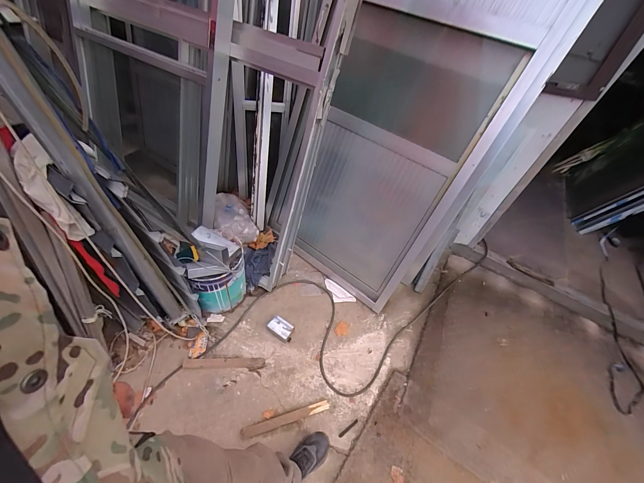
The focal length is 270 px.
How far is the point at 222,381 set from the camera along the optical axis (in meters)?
1.238

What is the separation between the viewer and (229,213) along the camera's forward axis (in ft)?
5.718

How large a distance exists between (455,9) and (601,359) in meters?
1.845

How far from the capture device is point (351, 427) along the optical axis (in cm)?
117.4

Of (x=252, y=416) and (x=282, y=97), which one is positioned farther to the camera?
(x=282, y=97)

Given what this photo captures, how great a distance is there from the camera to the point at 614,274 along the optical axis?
6.120ft

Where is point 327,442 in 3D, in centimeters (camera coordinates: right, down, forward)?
(1.9, 78.2, 105.4)

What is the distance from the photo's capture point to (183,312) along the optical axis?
127.7 centimetres

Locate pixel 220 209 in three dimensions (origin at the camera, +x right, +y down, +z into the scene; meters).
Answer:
(-0.657, -0.211, 1.749)

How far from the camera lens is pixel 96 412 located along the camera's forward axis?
0.225 meters

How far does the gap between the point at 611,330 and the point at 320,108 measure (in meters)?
2.029

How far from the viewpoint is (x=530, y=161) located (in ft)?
4.372

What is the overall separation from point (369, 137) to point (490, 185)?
74.1 cm

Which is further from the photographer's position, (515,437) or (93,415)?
(515,437)

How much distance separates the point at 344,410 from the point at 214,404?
22.66 inches

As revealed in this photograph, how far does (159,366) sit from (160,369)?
0.013m

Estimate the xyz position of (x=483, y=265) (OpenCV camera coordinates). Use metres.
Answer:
(1.068, 0.155, 1.799)

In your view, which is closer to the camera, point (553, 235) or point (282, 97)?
point (282, 97)

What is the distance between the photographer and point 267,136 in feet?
6.246

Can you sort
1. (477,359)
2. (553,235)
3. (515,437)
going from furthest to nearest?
(553,235) → (477,359) → (515,437)

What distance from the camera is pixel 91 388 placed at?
226 mm

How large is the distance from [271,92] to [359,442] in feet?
6.036

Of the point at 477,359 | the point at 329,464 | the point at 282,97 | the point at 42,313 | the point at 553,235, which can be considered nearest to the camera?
the point at 42,313
